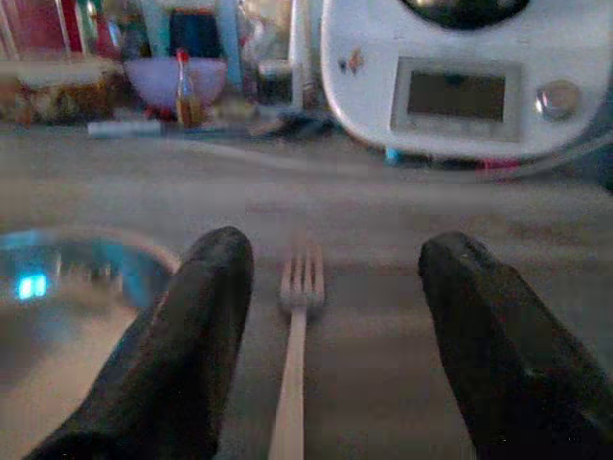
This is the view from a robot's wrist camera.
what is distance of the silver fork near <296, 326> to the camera The silver fork near <296, 326> sits about 6.6 in away.
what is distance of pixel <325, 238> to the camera Pixel <325, 238> sits about 9.4 in away.
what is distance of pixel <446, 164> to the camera Pixel <446, 164> sits about 14.4 in away.
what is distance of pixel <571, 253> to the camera Pixel <571, 253> sits about 9.3 in away.
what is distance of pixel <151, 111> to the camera Pixel <151, 111> sits about 19.2 in away.
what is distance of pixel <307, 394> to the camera Pixel <307, 394> sits about 5.4 in away.
